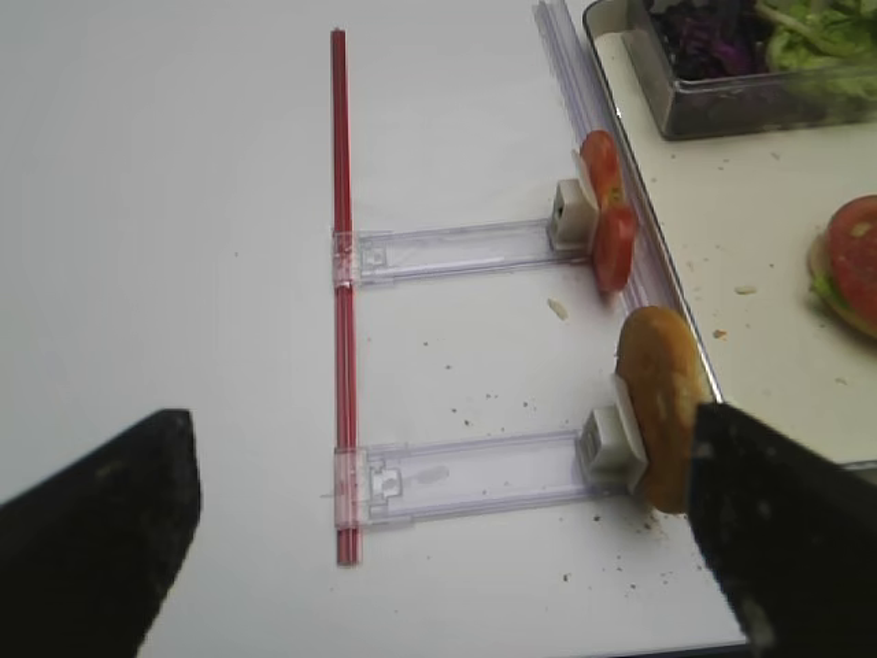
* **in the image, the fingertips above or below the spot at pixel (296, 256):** below
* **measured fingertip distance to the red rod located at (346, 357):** 25.7 cm
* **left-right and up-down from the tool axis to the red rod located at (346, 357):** left by 5.1 cm, down by 9.7 cm
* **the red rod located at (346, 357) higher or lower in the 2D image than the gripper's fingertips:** higher
